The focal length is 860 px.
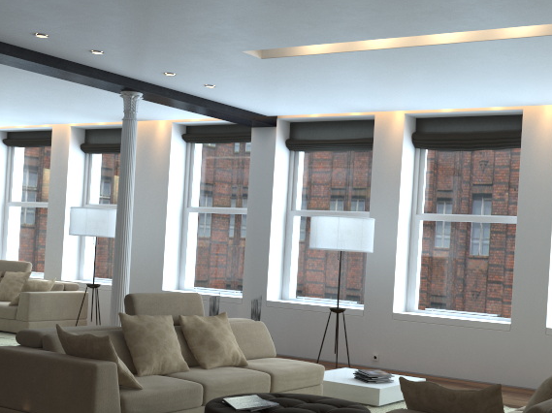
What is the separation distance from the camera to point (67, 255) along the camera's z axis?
13.3 meters

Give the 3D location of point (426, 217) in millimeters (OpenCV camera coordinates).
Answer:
(1782, 130, 10101)

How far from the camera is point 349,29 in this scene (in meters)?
6.44

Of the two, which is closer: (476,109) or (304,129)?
(476,109)

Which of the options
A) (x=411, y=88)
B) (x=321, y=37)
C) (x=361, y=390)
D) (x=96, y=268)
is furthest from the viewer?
(x=96, y=268)

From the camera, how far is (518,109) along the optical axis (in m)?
9.19

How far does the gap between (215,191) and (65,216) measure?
104 inches

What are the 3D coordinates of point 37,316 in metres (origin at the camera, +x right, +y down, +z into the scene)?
(-3.10, 1.44, 11.49)

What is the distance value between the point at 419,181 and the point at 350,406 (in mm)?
5190

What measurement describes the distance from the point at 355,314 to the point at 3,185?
23.5 ft

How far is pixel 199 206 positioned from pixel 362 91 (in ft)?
13.5

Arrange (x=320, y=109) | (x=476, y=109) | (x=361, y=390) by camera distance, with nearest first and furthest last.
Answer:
(x=361, y=390) → (x=476, y=109) → (x=320, y=109)

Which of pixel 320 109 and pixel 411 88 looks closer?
pixel 411 88

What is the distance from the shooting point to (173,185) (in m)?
12.2

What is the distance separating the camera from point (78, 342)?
543 cm

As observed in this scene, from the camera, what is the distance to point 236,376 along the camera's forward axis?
20.9ft

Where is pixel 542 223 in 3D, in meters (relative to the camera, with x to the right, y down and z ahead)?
(2.83, 0.17, 8.92)

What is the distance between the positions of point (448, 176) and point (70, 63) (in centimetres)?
438

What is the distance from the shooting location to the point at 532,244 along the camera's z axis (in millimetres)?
8976

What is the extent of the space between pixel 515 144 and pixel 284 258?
11.2ft

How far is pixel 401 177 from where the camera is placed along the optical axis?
9.98 m

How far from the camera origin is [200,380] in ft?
20.0

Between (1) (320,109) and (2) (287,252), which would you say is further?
(2) (287,252)
